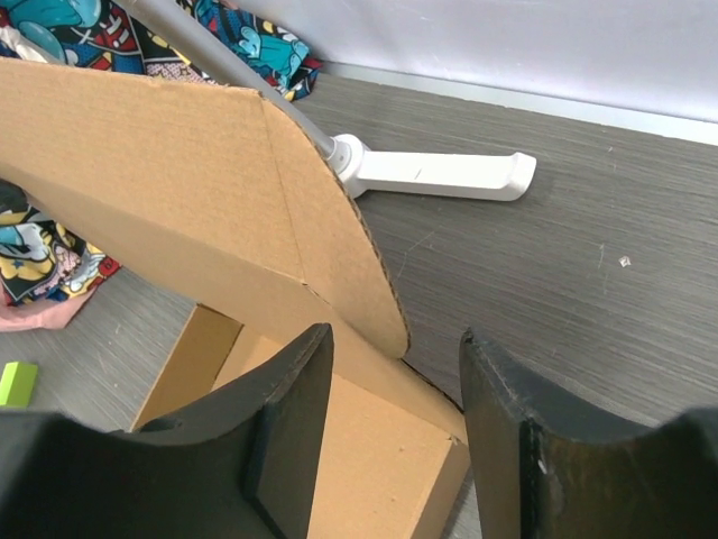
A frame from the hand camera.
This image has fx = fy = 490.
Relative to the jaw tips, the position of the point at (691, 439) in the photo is lower.
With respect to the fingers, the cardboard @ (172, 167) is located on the left.
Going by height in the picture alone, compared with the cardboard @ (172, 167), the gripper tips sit lower.
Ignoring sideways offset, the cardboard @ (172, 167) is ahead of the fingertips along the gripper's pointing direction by 4.6 centimetres.
